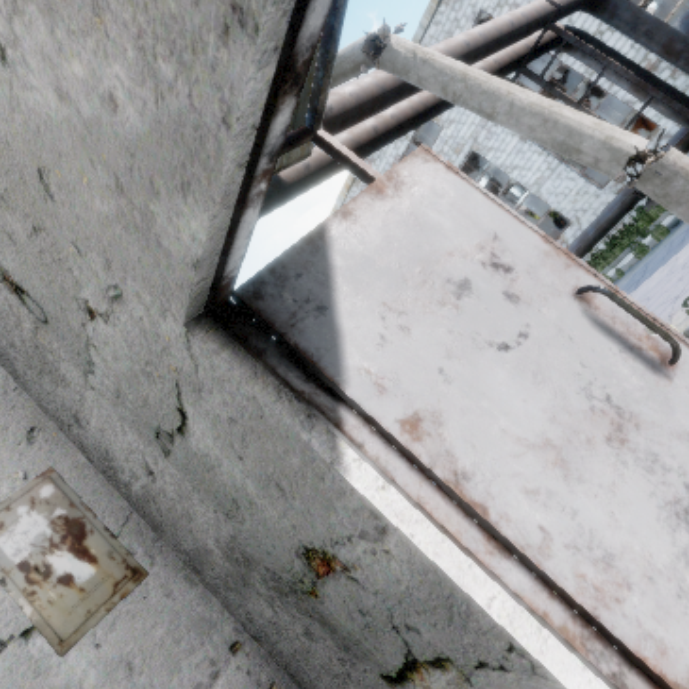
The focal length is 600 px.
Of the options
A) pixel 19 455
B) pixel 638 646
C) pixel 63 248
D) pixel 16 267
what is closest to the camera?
pixel 638 646

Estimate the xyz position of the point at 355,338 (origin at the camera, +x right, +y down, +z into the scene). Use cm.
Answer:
(3, -2, 214)

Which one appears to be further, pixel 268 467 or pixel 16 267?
pixel 16 267

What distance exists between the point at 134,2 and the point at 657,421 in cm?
213

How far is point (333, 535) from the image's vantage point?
214cm

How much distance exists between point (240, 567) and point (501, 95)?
5.68 meters

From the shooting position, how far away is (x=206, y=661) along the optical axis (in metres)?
3.05

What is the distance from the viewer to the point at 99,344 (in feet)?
8.22

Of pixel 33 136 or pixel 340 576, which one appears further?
pixel 340 576

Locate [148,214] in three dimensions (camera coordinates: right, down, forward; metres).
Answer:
(-0.62, -0.41, 1.82)

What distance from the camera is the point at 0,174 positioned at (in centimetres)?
226

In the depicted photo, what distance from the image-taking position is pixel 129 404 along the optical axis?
2636 millimetres

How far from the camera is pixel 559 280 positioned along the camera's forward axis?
99.4 inches

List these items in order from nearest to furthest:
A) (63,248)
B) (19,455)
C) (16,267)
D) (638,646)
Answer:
(638,646) → (63,248) → (16,267) → (19,455)

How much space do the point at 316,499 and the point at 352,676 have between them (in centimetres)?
110

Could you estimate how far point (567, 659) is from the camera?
185 cm

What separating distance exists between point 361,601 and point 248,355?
1020 millimetres

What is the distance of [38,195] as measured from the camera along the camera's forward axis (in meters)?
2.16

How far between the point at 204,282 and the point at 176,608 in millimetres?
2081

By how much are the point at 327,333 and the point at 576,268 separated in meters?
1.11

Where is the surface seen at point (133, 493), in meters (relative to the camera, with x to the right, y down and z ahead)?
(-1.19, 0.83, 3.21)

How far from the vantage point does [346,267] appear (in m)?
2.28

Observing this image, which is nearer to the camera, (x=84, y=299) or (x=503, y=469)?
(x=503, y=469)
